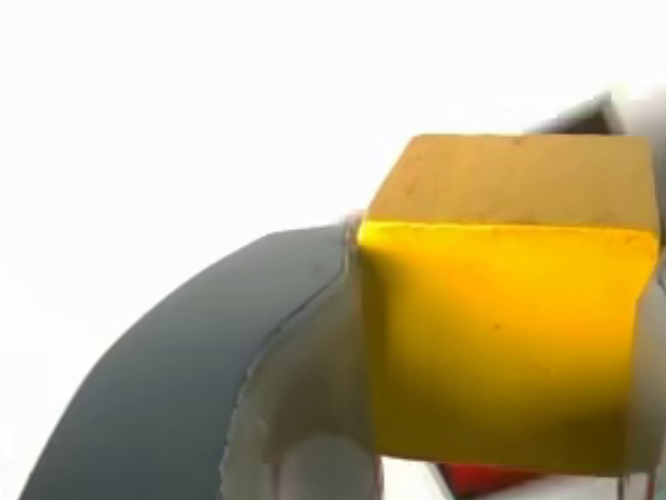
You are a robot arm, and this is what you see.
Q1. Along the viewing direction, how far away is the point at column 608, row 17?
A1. about 0.24 m

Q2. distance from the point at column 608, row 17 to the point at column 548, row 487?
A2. about 0.15 m

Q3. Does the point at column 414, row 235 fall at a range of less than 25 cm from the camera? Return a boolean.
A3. true

